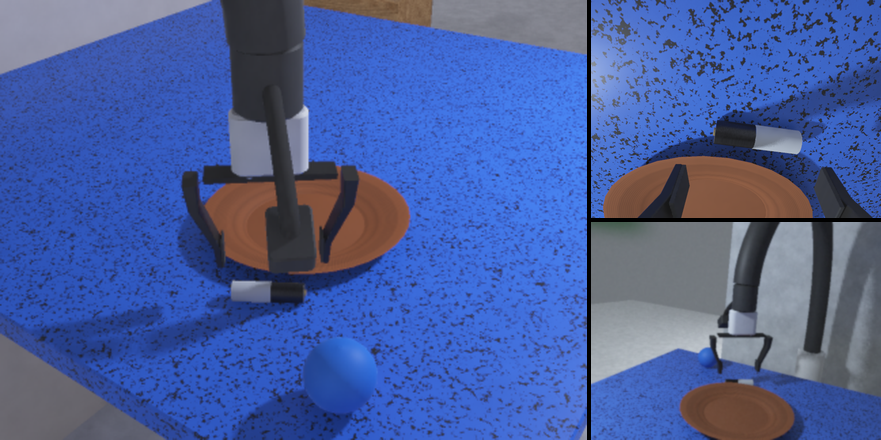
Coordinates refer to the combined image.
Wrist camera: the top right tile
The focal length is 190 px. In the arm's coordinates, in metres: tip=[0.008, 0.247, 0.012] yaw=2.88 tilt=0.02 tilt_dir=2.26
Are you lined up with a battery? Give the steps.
Battery: at (757, 137)
Going straight down, the gripper lands at: (749, 148)
Error right in the image ≈ 0.005 m
Error up in the image ≈ 0.012 m
Image right, in the arm's axes = (cos(yaw), sin(yaw)) = (cos(2.88), sin(2.88)) = (-0.966, 0.259)
Image up, in the arm's axes = (-sin(yaw), cos(yaw)) = (-0.259, -0.966)
Move = error right × image right + error up × image up = 0.005 × (-0.966, 0.259) + 0.012 × (-0.259, -0.966) = (-0.008, -0.010) m
New position = tip + move = (0.008, 0.247) + (-0.008, -0.010) = (0.000, 0.237) m
Length of the move = √((-0.008)² + (-0.010)²) = 0.013 m
Lined up (within 0.02 m)? 0.013 < 0.02, so yes
